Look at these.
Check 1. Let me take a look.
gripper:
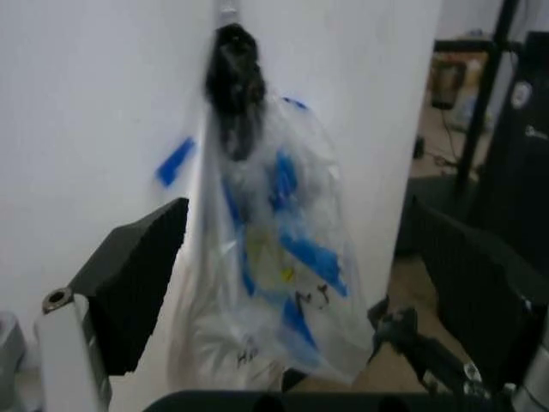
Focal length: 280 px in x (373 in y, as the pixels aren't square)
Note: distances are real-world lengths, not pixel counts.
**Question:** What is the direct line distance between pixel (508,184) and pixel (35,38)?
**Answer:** 35.2 inches

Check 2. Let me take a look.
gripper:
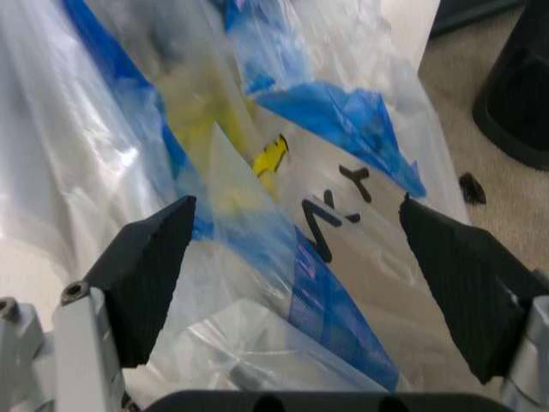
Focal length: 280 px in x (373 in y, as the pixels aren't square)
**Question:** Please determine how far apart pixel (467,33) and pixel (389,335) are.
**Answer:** 30.3 inches

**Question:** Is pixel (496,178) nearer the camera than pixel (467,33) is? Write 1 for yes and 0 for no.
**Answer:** 1

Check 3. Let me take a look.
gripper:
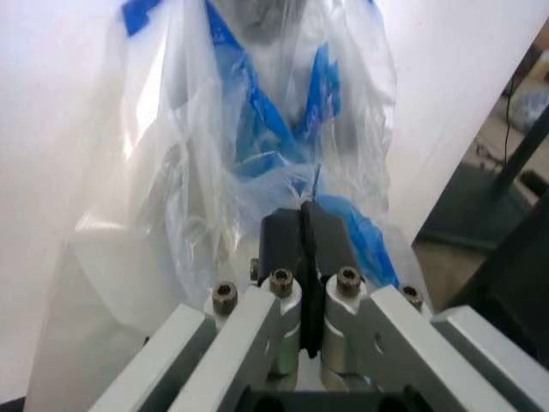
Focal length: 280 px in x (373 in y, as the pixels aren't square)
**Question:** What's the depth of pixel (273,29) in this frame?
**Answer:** 10.1 inches

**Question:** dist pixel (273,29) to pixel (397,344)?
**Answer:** 9.5 inches

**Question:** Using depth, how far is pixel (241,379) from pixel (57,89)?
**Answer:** 10.8 inches

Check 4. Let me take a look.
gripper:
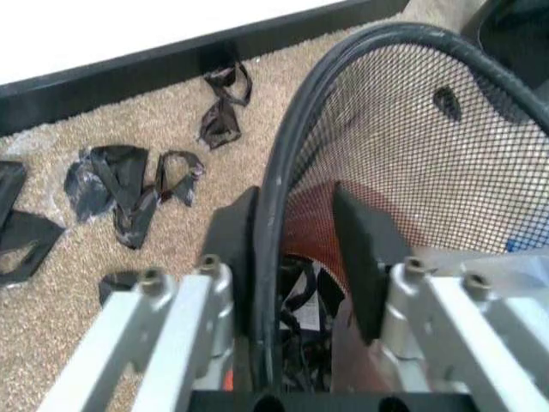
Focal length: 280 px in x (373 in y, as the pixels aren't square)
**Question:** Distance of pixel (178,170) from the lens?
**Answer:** 13.6 inches

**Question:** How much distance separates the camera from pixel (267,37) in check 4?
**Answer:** 16.6 inches

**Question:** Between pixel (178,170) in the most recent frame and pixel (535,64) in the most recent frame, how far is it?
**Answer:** 27.5 inches

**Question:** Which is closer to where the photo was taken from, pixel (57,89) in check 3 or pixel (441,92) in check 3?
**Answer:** pixel (57,89) in check 3

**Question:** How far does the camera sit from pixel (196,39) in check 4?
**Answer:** 13.7 inches

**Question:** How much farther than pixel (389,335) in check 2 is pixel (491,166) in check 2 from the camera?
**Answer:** 5.3 inches

